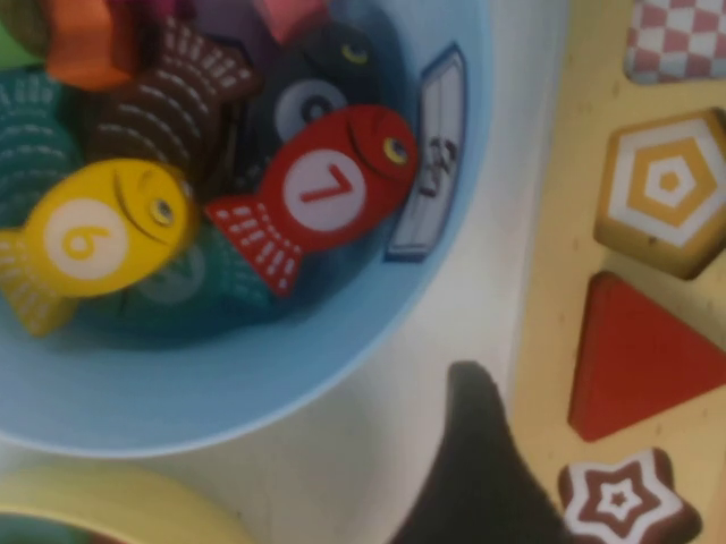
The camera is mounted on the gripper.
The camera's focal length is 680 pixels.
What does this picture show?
It shows a bowl of colourful toys beside a wooden board holding decorated shapes, with a dark blurry object in the foreground.
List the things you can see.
Toy fish, a blue bowl, a wooden board with shape pieces, part of a yellow container
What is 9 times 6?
54
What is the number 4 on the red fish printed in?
The red fish has a 7, not a 4, printed in red on a white circle.
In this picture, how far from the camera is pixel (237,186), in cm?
14.1 cm.
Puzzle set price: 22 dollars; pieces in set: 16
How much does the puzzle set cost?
The puzzle set costs 22 dollars.
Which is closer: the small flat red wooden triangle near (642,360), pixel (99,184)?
Pixel (99,184).
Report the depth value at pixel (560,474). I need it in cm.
16.3 cm.
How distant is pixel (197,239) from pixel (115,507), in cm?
5.4 cm.
